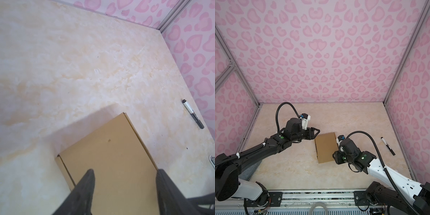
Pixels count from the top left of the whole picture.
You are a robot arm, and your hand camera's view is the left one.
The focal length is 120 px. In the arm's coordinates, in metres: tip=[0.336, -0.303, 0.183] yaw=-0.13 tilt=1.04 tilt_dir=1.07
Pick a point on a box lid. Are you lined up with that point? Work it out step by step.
Box lid: pixel (106, 149)
Where the gripper would land, going straight down: (75, 174)
Gap right in the picture ≈ 0.037 m
Gap up in the picture ≈ 0.039 m
Picture right, in the arm's axes = (cos(yaw), sin(yaw)) = (cos(-0.13), sin(-0.13)) = (0.992, -0.130)
Picture up, in the arm's axes = (-sin(yaw), cos(yaw)) = (0.130, 0.992)
Move = gap right × picture right + gap up × picture up = 0.037 × (0.992, -0.130) + 0.039 × (0.130, 0.992) = (0.042, 0.034) m
New position = tip + move = (0.336, -0.303) + (0.042, 0.034) = (0.378, -0.269) m
Distance to move = √(0.042² + 0.034²) = 0.054 m
Lined up (within 0.02 m)? 0.054 ≥ 0.02, so no
